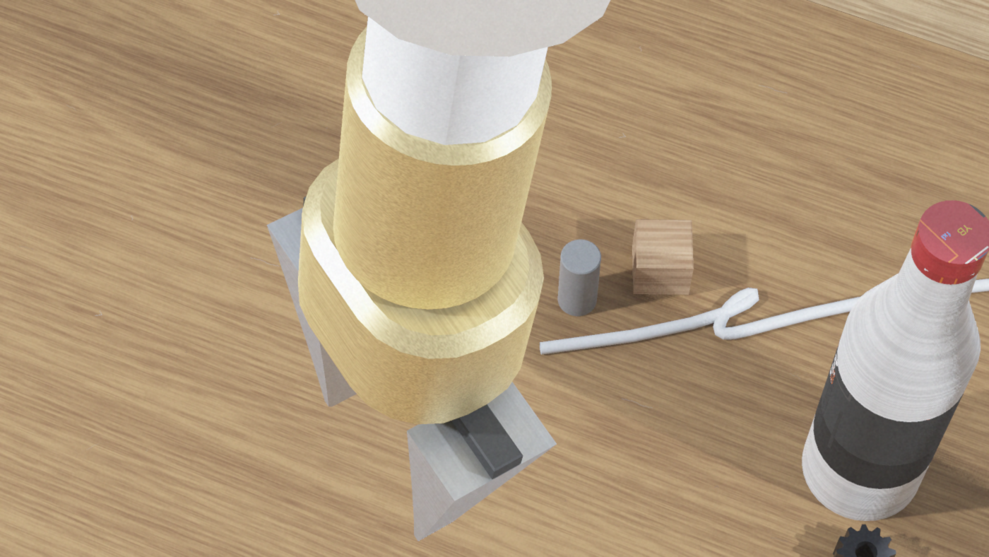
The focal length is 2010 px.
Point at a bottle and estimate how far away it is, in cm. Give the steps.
Location: (899, 371)
Endpoints: (843, 331), (965, 387)
Apparent size = √((965 - 843)² + (387 - 331)²) = 134 px
True size ≈ 5.8 cm
Distance = focal length · true size / apparent size = 2010 · 5.8 / 134 = 87.0 cm
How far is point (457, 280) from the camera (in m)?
0.49
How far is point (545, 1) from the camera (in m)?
0.39
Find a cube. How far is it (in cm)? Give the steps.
Location: (662, 256)
Endpoints: (662, 220), (662, 294)
Apparent size = 294 - 220 = 74 px
True size ≈ 3.9 cm
Distance = focal length · true size / apparent size = 2010 · 3.9 / 74 = 105.9 cm
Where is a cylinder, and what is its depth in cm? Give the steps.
Location: (578, 277)
Endpoints: (559, 276), (598, 279)
Apparent size = √((598 - 559)² + (279 - 276)²) = 39 px
True size ≈ 2.0 cm
Distance = focal length · true size / apparent size = 2010 · 2.0 / 39 = 103.1 cm
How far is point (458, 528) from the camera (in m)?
1.00
